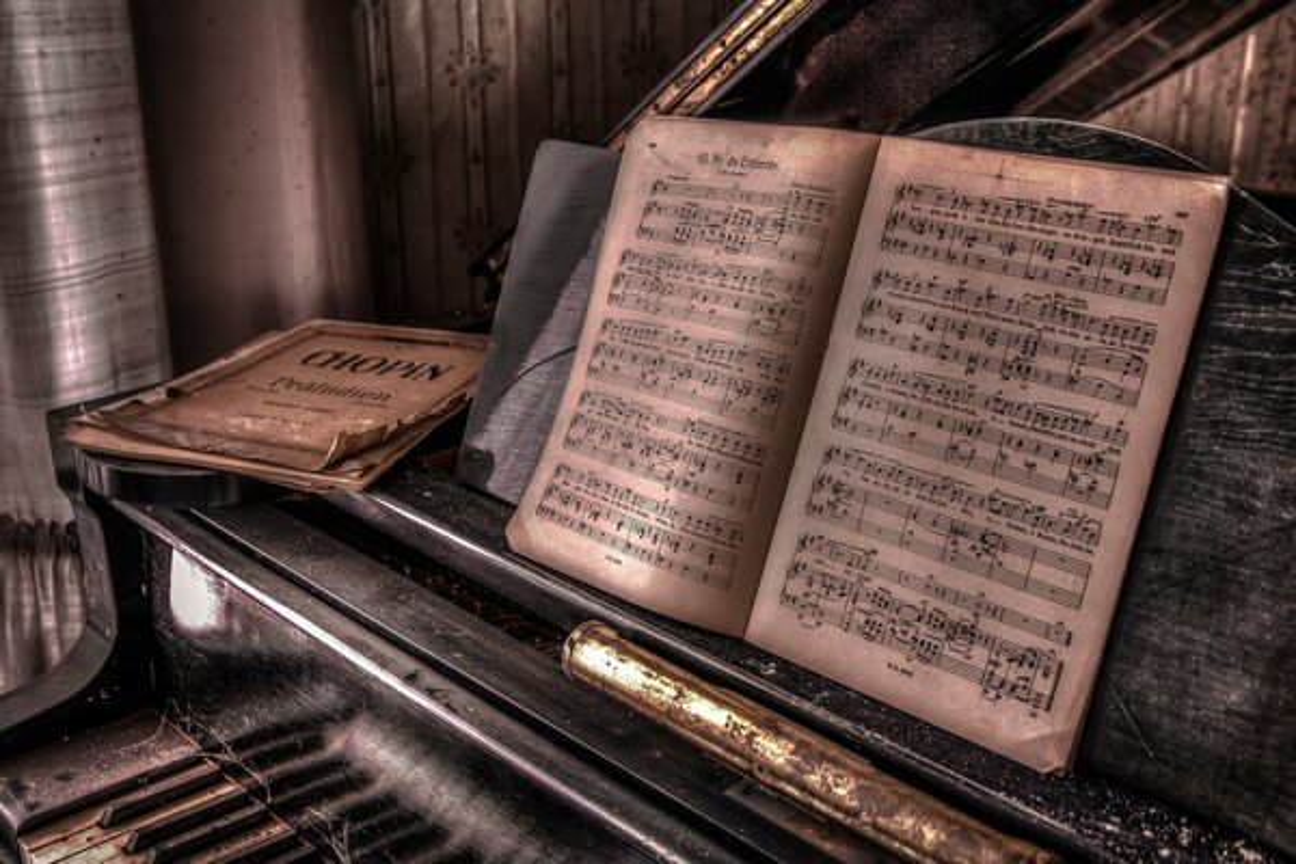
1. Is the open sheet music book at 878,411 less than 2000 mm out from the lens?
yes
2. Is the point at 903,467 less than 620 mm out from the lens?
no
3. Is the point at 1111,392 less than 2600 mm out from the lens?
yes
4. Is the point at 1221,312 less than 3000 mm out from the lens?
yes
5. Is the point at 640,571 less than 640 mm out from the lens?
no
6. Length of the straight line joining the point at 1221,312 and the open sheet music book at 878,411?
About 25.1 cm, straight-line.
